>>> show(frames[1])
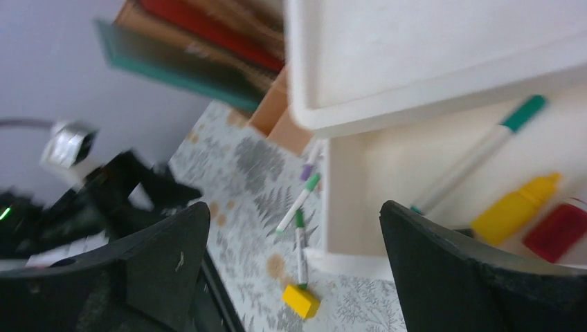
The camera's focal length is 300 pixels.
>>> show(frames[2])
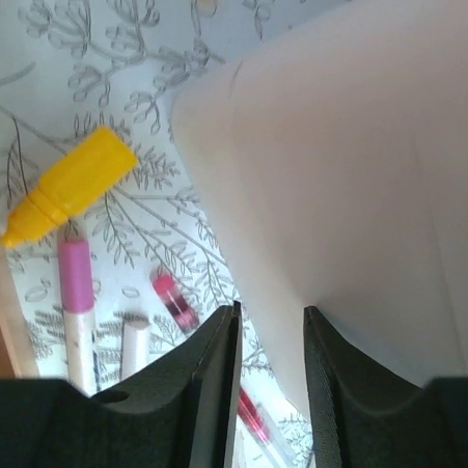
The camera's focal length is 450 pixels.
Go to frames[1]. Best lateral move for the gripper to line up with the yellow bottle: right.
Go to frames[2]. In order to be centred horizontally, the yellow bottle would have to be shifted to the right.
